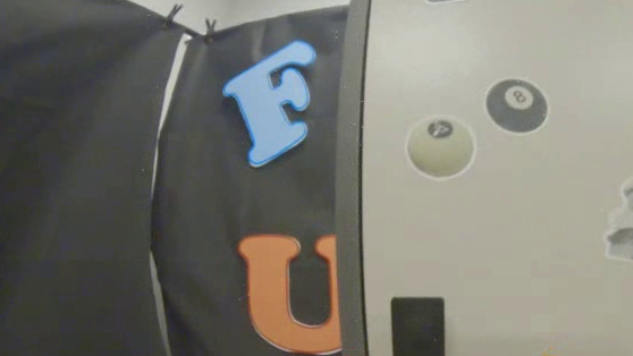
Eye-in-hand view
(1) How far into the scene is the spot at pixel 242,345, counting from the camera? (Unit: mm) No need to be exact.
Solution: 904
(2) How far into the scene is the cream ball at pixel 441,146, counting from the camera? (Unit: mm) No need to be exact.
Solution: 233
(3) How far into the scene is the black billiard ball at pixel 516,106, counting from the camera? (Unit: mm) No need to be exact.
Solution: 221
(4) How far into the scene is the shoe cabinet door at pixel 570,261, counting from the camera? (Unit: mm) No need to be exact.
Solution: 187
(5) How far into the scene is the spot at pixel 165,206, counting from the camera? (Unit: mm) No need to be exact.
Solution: 1102
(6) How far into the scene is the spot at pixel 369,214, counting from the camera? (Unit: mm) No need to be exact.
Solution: 240
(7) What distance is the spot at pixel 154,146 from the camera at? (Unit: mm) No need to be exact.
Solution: 1122
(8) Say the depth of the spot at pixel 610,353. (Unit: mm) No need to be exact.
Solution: 161
